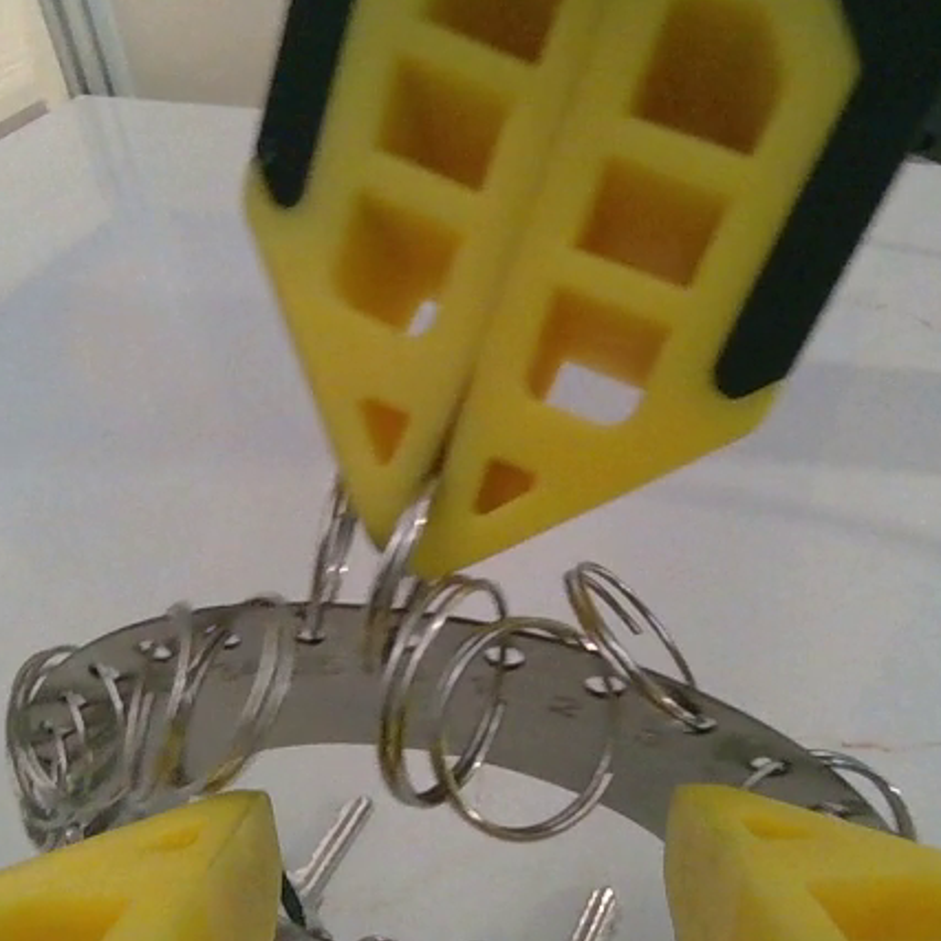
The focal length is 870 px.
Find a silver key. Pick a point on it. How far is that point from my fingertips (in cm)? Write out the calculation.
Where the fingertips would meet: at (469, 830), depth ≈ 9.4 cm
Silver key: at (309, 878), depth ≈ 22.3 cm
Ahead = object depth − fingertip depth = 22.3 − 9.4 = 12.9 cm
Right of the fingertips ≈ -3.9 cm
Down from the fingertips ≈ 6.1 cm
Straight-line distance = √(ahead² + right² + down²) = √(12.9² + (-3.9)² + 6.1²) = 14.8 cm
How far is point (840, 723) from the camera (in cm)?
25.0
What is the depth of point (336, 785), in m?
0.242
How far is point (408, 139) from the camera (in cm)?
7.9
